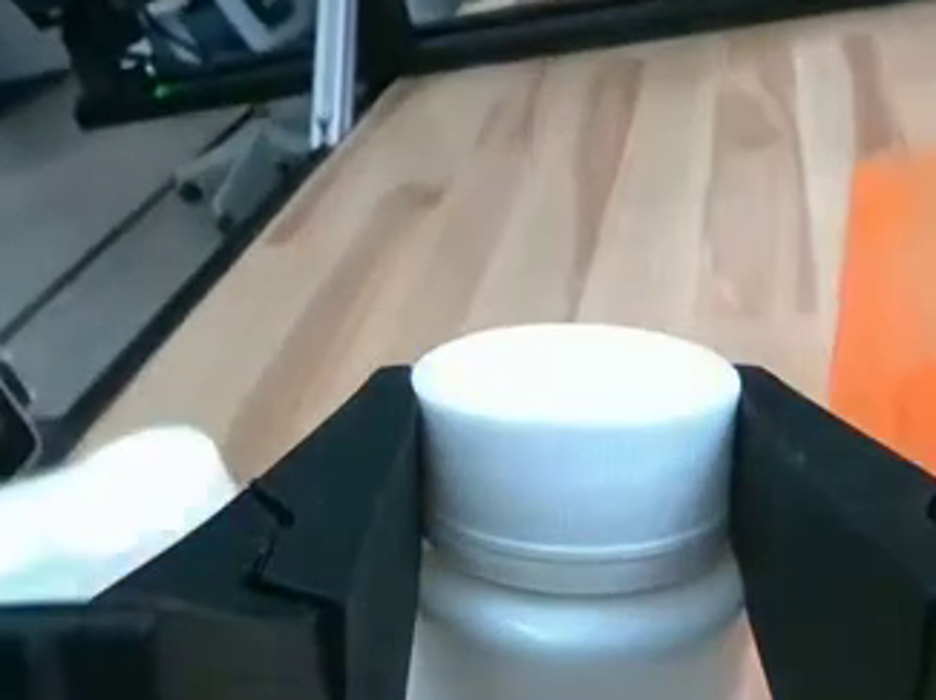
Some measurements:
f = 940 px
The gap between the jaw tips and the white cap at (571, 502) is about 19 mm.
